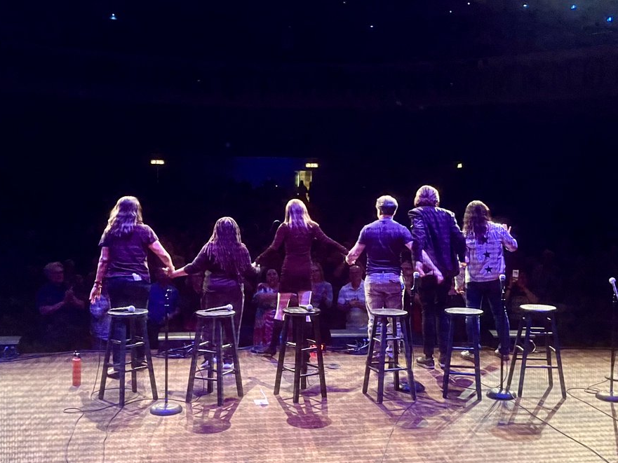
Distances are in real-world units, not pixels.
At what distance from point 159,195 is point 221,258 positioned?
263 inches

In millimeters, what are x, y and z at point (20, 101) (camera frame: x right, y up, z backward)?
(-4626, 2080, -10034)

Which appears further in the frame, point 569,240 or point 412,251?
point 569,240

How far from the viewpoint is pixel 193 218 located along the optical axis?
10.6m

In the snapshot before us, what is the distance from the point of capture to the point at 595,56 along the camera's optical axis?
1029 cm

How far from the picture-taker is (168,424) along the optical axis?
405 centimetres

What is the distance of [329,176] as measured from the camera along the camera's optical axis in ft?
40.2

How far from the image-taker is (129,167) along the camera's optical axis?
11.2 m

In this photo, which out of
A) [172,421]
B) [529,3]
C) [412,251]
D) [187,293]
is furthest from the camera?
[529,3]

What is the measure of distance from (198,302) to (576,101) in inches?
294

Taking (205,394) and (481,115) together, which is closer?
(205,394)

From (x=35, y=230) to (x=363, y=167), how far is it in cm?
596

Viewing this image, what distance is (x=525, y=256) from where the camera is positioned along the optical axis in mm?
10513

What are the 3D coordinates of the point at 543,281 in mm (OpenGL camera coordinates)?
(3049, -658, -7924)

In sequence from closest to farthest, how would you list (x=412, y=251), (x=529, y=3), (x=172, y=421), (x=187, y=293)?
(x=172, y=421), (x=412, y=251), (x=187, y=293), (x=529, y=3)

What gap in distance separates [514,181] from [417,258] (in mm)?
6971

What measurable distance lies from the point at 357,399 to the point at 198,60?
803 centimetres

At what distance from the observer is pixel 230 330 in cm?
487

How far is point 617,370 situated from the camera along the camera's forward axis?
545 cm

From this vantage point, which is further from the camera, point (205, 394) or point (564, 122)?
point (564, 122)

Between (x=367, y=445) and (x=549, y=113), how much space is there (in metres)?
8.87

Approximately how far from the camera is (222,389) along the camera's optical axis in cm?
472

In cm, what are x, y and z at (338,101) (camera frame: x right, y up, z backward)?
(54, 239, -1135)
